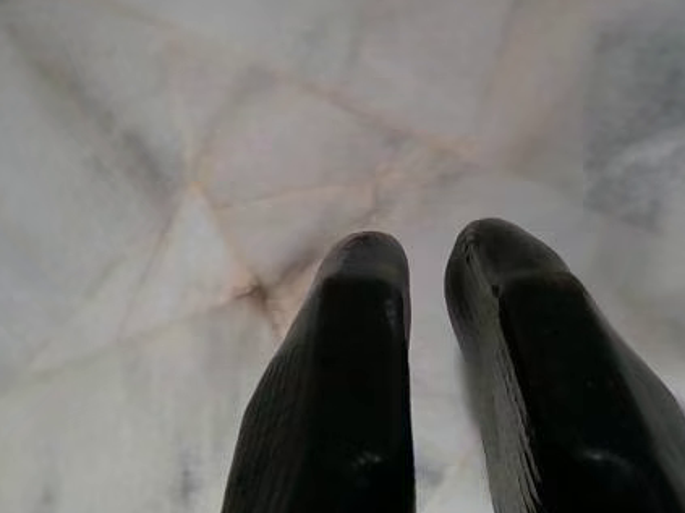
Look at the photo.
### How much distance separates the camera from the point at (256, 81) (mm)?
723

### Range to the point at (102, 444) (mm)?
749

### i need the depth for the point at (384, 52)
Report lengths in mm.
692

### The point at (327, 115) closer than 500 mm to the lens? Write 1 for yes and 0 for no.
0

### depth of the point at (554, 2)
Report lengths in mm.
657

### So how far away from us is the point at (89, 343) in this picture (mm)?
753

